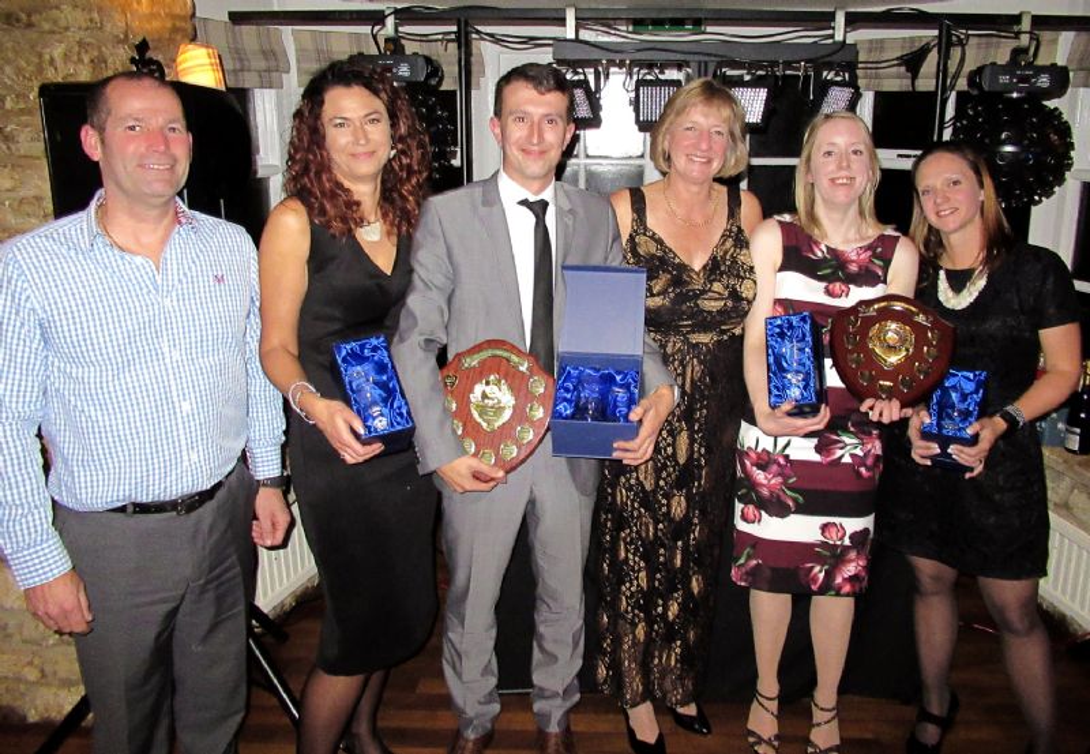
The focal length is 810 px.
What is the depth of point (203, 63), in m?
2.71
